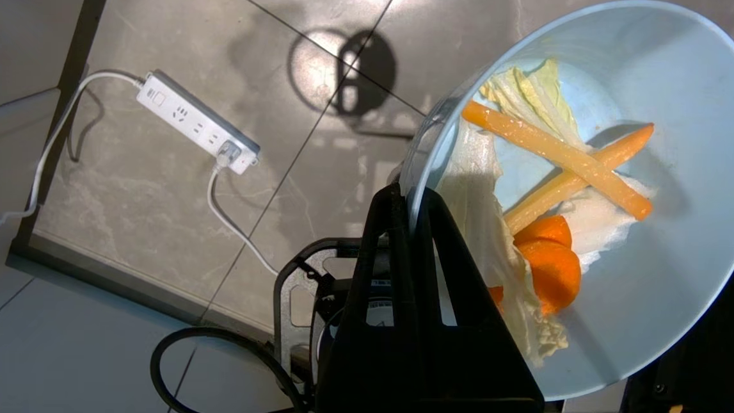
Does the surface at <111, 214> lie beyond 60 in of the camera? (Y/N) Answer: N
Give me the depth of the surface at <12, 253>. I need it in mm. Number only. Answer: 836
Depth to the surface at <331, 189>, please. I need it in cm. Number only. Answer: 81.6
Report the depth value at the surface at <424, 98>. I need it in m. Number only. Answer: 0.741
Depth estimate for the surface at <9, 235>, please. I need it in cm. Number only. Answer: 71.3
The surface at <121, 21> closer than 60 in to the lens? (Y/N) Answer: Y
